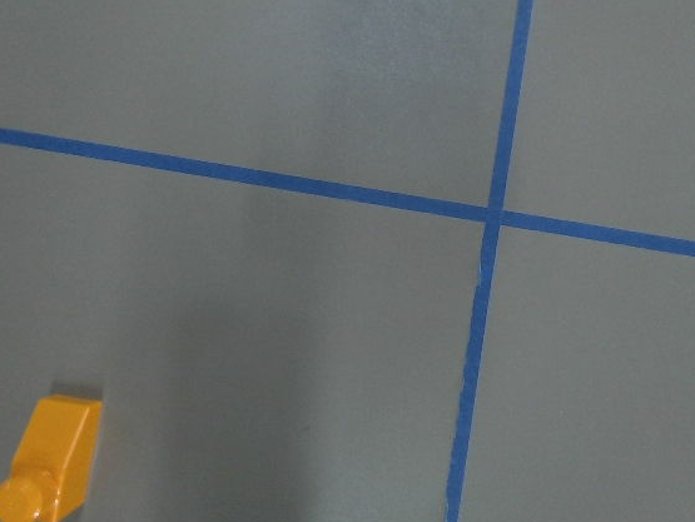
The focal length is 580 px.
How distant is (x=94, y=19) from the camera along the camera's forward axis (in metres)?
0.383

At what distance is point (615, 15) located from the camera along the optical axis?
1.273 ft

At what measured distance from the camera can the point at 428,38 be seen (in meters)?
0.385

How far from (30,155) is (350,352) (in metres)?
0.244

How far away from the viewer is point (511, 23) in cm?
38.7

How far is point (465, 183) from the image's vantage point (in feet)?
1.245

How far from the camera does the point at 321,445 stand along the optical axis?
36.7cm

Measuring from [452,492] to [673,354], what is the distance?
0.550 ft

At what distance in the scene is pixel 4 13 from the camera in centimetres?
38.2

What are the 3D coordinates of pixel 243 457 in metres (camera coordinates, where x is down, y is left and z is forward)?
(0.123, 0.065, 0.366)

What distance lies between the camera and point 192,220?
1.231ft

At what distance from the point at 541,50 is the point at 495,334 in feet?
0.633

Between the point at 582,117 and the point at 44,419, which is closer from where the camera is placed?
the point at 44,419

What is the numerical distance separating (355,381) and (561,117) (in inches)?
8.70

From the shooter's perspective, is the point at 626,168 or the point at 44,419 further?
the point at 626,168

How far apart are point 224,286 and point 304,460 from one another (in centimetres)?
12.1

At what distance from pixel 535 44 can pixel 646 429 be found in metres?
0.262

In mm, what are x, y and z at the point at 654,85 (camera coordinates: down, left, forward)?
(-118, -206, 385)

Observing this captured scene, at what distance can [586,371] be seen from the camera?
0.373m

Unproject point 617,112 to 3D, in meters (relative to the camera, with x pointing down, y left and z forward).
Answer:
(-0.100, -0.181, 0.384)
